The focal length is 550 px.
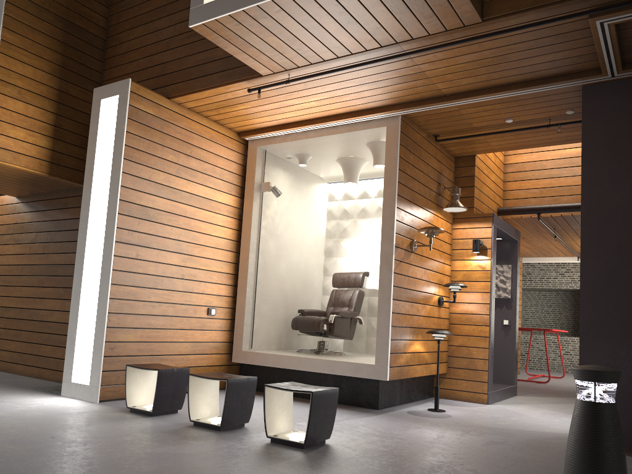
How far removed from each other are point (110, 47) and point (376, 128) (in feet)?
10.8

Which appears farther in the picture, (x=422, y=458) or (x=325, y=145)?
(x=325, y=145)

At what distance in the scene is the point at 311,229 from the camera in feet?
25.0

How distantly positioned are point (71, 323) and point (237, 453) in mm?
2726

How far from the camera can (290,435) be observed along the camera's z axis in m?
3.84

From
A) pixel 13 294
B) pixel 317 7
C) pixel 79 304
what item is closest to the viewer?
pixel 317 7

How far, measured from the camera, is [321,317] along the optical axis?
6.56 m

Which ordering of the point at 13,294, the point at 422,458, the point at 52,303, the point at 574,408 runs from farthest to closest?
the point at 13,294, the point at 52,303, the point at 422,458, the point at 574,408

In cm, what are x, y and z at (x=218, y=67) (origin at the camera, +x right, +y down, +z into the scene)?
(-96, -192, 534)

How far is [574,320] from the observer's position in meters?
14.0

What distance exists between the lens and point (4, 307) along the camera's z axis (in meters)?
6.99

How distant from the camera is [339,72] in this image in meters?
4.85

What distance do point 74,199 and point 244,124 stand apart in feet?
7.12

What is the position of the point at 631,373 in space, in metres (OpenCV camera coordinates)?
(2.52, 0.87, 4.37)

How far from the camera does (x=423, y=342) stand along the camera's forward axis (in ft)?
20.1

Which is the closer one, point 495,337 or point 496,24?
point 496,24

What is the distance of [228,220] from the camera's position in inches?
254

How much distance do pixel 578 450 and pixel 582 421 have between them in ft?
0.55

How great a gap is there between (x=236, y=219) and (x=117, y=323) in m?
2.04

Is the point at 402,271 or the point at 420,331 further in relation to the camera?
the point at 420,331

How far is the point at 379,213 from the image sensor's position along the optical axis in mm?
7499

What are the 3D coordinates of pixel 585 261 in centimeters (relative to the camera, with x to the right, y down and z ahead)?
(229, -3, 465)

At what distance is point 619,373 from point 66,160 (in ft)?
18.4
